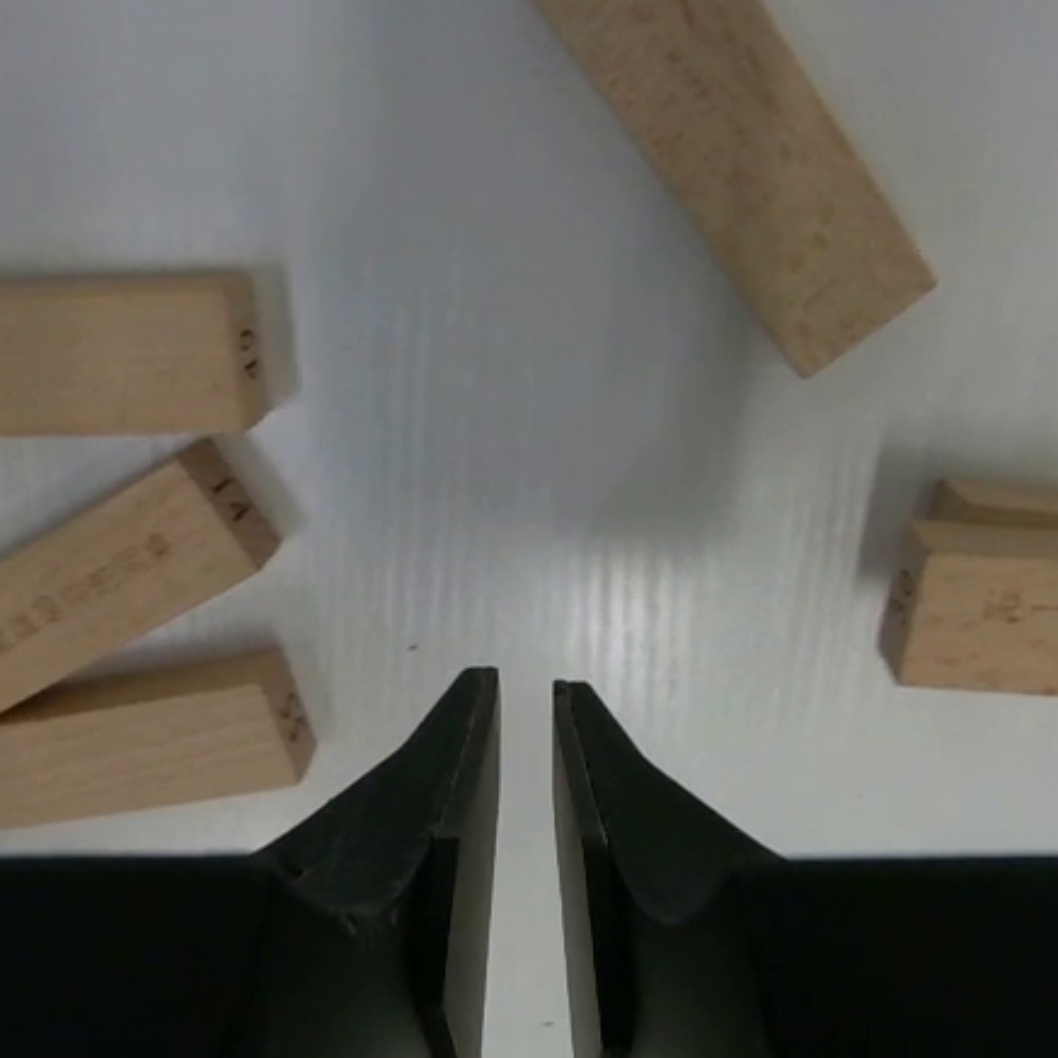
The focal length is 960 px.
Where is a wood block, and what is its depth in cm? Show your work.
Location: (76, 357)
Endpoints: (27, 284), (35, 434)
Size in the image = sqrt((35 - 27)^2 + (434 - 284)^2) = 150 px
True size: about 2.5 cm
Distance = focal length * true size / size in the image = 960 * 2.5 / 150 = 16.0 cm
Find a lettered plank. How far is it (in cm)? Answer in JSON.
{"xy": [1018, 611], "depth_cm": 15.1}
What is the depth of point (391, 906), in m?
0.06
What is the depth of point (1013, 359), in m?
0.16
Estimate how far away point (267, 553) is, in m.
0.18
